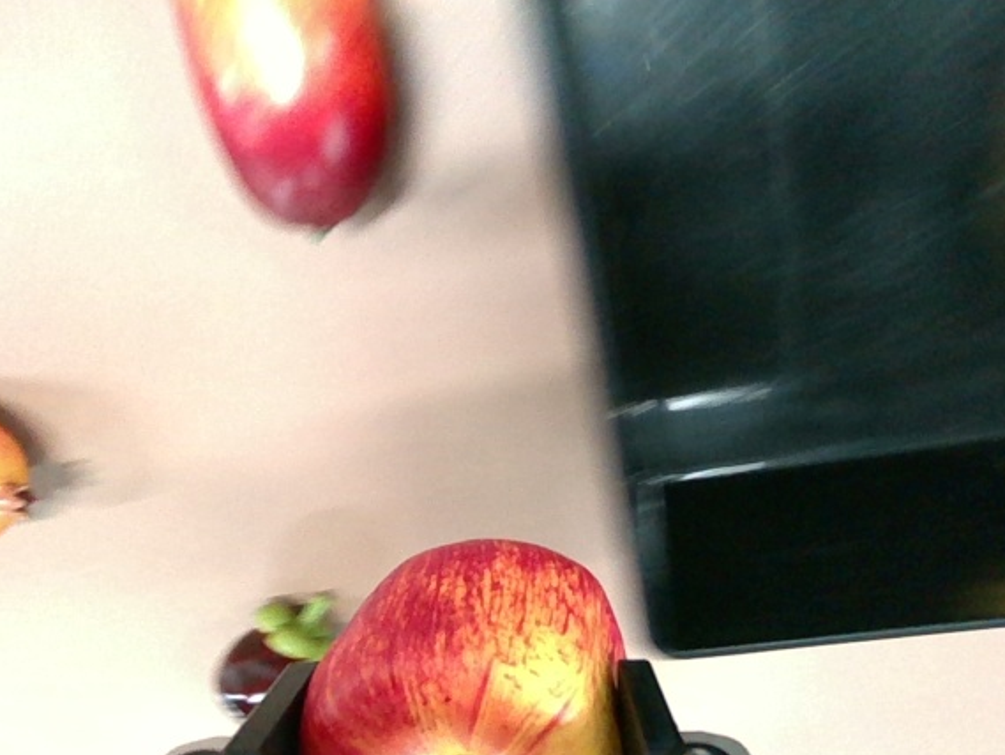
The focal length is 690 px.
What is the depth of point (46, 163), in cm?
27.4
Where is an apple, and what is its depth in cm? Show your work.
Pixel: (460, 724)
Edge pixels: (308, 693), (613, 693)
Span in the image = 613 − 308 = 305 px
True span ≈ 6.4 cm
Distance from the camera = focal length × true span ÷ span in the image = 690 × 6.4 ÷ 305 = 14.5 cm
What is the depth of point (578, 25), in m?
0.237
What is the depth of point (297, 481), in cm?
34.5
